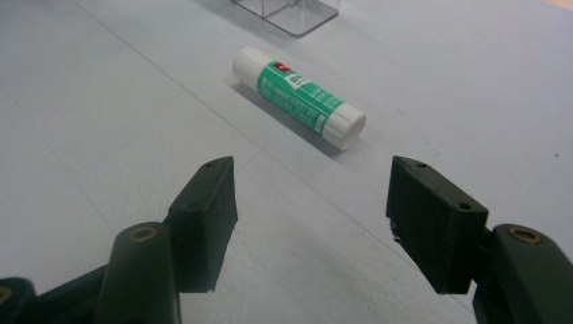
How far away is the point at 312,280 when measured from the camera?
0.468 ft

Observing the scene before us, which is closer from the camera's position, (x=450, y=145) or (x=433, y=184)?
(x=433, y=184)

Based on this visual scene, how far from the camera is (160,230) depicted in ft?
0.224

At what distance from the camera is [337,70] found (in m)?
0.226

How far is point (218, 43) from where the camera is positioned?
9.70 inches

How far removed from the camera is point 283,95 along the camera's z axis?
0.184 metres

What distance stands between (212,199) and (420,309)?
0.117 m

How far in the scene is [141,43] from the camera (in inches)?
9.81

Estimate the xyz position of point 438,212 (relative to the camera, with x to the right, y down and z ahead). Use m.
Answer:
(0.038, 0.013, 0.072)

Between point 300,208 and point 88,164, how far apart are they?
0.135m

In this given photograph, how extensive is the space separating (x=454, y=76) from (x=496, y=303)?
0.666ft

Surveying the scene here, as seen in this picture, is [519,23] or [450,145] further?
[519,23]

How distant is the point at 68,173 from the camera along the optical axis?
17.8 cm

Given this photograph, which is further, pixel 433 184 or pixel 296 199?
pixel 296 199

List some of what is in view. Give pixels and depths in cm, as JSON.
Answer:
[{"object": "green label", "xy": [297, 95], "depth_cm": 17.9}]

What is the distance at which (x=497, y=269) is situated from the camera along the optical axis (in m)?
0.060

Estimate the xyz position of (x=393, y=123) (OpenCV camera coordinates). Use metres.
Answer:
(0.072, -0.025, 0.196)

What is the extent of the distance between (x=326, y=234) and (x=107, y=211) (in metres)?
0.122
